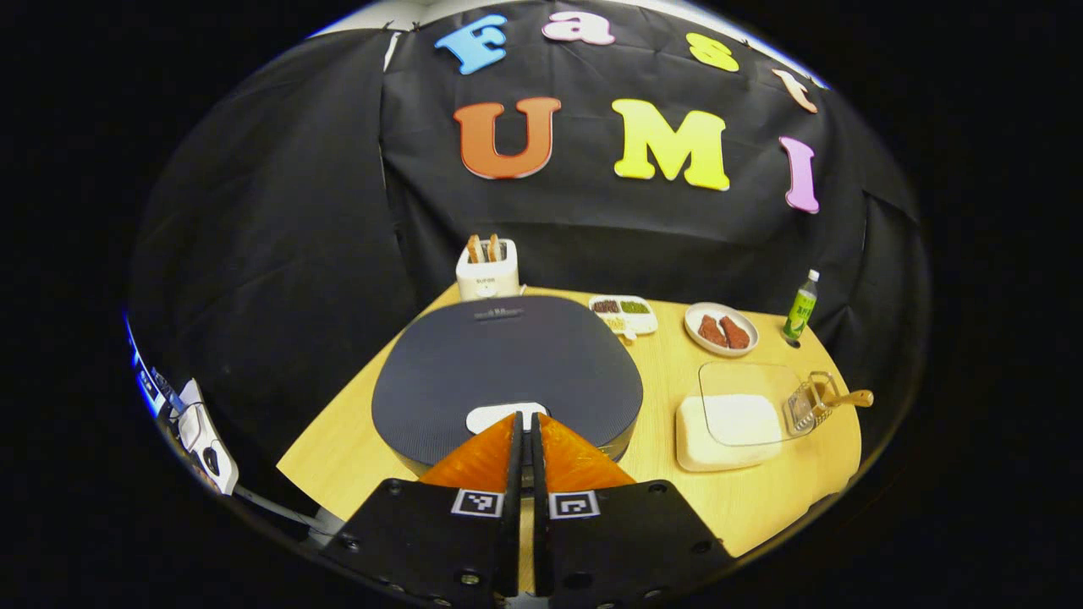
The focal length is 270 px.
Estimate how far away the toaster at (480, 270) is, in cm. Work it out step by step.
Physical size ≈ 12.1 cm
Opposite edges: (456, 273), (517, 266)
Size in the image = √((517 - 456)² + (273 - 266)²) = 61 px
Depth = focal length · physical size / size in the image = 270 · 12.1 / 61 = 53.6 cm
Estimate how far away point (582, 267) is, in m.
0.804
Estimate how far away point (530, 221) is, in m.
0.754
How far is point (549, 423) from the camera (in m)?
0.131
